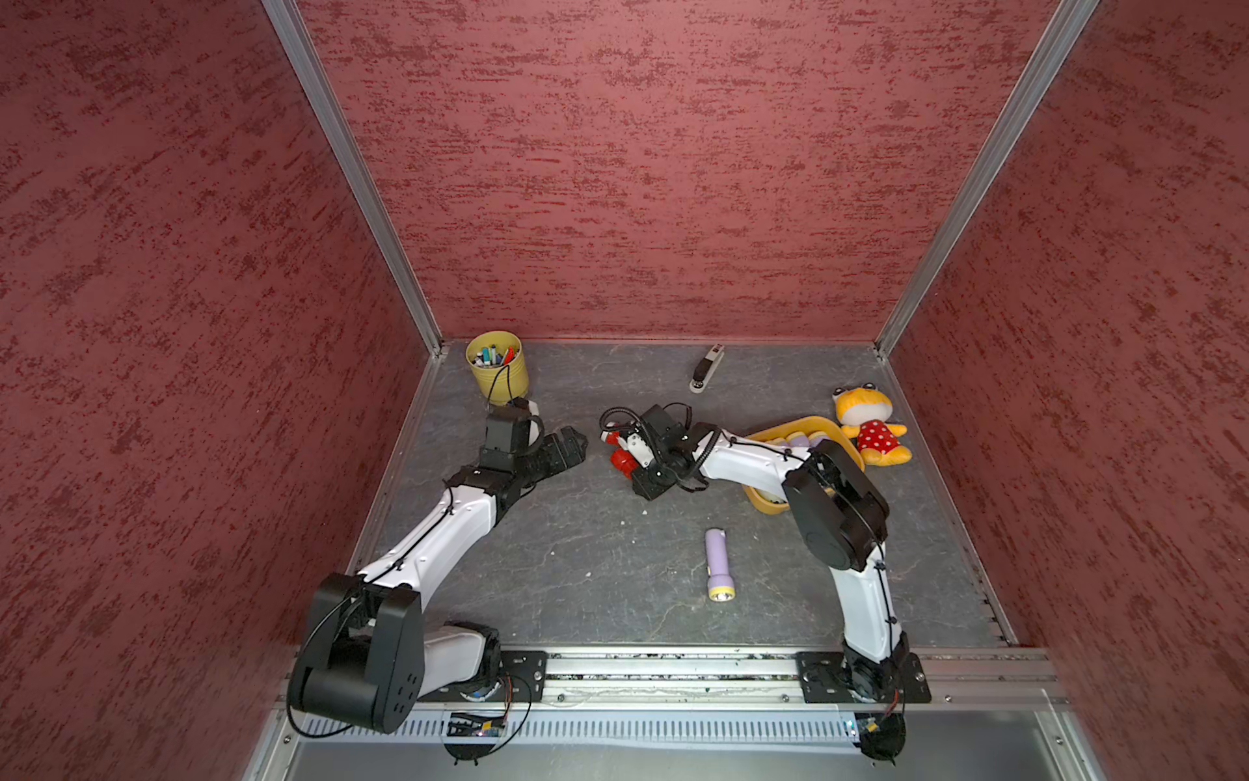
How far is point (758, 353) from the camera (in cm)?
121.6
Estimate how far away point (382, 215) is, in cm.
97.3
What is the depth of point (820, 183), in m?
0.93
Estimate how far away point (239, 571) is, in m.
0.66
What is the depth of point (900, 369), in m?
1.22
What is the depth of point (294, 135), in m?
0.77
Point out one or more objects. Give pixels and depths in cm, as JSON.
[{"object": "purple flashlight front", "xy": [721, 586], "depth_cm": 82.0}, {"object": "orange plush toy", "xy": [864, 412], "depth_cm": 103.5}, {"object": "aluminium front rail", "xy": [577, 676], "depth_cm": 76.6}, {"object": "black beige stapler", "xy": [705, 369], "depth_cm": 111.6}]
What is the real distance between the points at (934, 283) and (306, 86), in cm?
128.9
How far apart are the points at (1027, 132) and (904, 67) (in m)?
0.26
